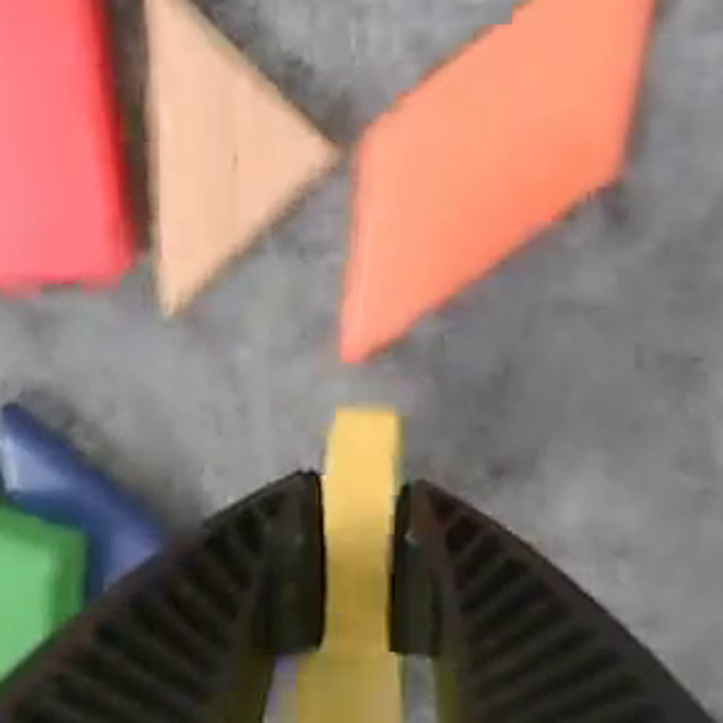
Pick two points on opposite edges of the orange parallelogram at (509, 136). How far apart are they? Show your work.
Real size ≈ 2.7 cm
Opposite edges: (451, 59), (567, 212)
Apparent size = √((567 − 451)² + (212 − 59)²) = 192 px
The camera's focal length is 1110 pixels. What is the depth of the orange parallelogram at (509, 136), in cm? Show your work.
Depth = focal length × real size ÷ apparent size = 1110 × 2.7 ÷ 192 = 15.6 cm
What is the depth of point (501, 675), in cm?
9.8
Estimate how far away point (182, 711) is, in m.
0.09
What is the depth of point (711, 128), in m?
0.16
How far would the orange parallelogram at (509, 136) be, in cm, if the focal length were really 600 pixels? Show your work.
Depth = focal length × real size ÷ apparent size = 600 × 2.7 ÷ 192 = 8.4 cm
